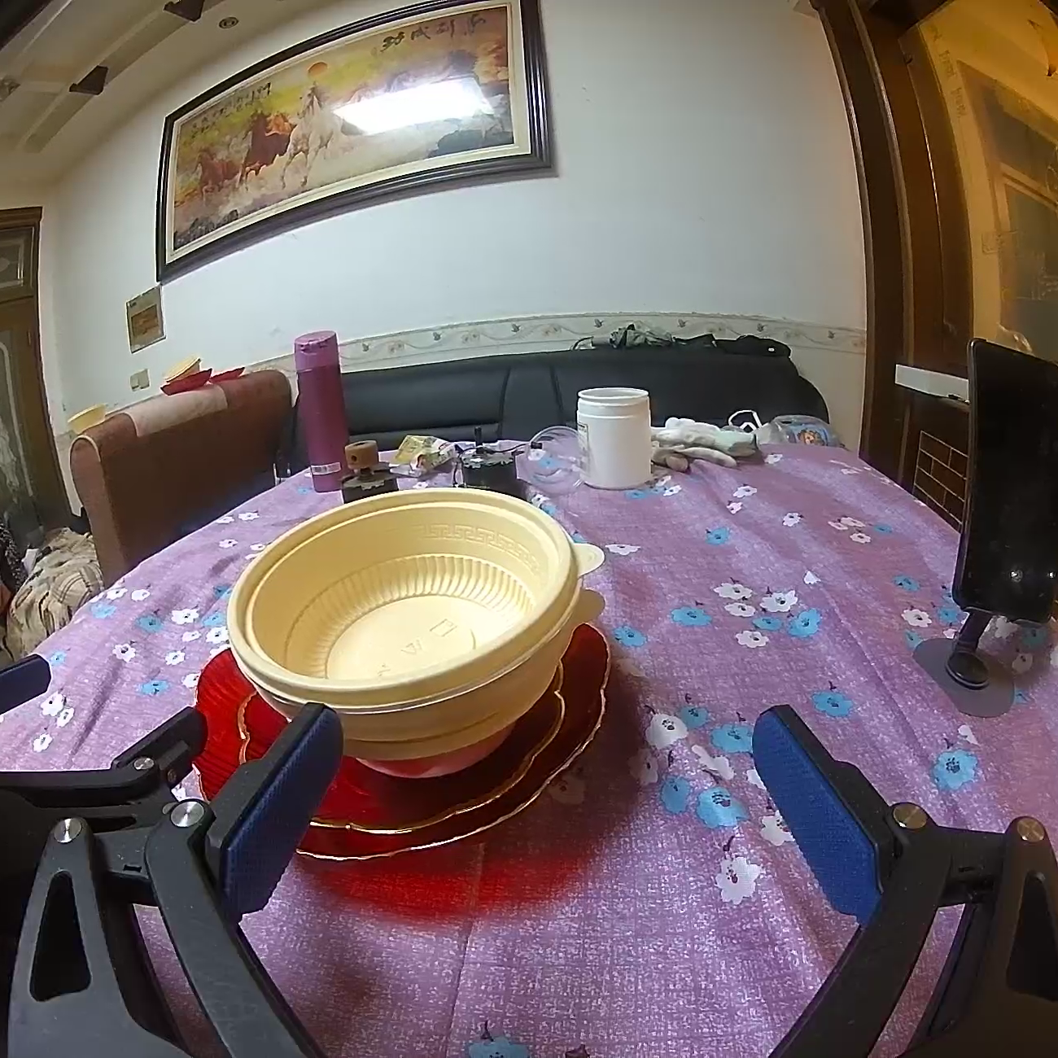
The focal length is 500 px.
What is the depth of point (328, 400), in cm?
60.2
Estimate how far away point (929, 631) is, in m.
0.28
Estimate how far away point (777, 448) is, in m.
0.66
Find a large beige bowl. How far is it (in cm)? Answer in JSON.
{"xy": [426, 611], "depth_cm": 24.4}
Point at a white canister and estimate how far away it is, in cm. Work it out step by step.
Position in the image: (616, 449)
Edges: (580, 440), (650, 436)
Apparent size = √((650 - 580)² + (440 - 436)²) = 70 px
Physical size ≈ 8.0 cm
Depth = focal length × physical size / apparent size = 500 × 8.0 / 70 = 57.1 cm
